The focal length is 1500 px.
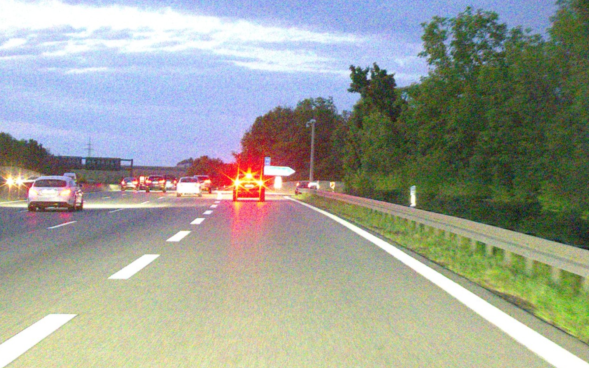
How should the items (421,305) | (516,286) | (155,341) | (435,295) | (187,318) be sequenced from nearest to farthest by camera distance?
(155,341)
(187,318)
(421,305)
(435,295)
(516,286)

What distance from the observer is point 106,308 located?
56.0 feet

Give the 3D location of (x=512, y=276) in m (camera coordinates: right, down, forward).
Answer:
(3.19, 1.34, 21.93)

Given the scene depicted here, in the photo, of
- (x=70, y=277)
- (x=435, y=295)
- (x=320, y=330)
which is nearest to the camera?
(x=320, y=330)

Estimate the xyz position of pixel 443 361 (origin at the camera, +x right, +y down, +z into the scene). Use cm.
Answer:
(123, 145, 1236)

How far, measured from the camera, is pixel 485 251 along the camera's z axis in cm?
2774

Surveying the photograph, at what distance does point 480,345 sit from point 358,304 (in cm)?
426

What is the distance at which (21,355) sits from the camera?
41.3 ft

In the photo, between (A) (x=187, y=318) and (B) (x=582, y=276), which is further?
(B) (x=582, y=276)

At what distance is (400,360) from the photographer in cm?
1243

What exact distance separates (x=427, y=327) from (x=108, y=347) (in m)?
3.48

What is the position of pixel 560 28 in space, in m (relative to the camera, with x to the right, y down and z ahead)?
(9.58, -5.54, 53.98)

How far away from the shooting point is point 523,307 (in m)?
17.3

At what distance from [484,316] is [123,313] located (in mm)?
3922

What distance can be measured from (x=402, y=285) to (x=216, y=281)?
2687 mm

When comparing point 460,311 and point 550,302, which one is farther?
point 550,302

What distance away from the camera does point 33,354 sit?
12.7 meters

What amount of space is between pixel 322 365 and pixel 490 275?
10.9 metres

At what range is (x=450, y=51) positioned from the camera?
213 ft

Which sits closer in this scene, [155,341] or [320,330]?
[155,341]

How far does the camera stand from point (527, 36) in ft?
219

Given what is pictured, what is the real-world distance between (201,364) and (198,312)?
4491 millimetres

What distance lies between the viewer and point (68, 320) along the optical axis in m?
15.6
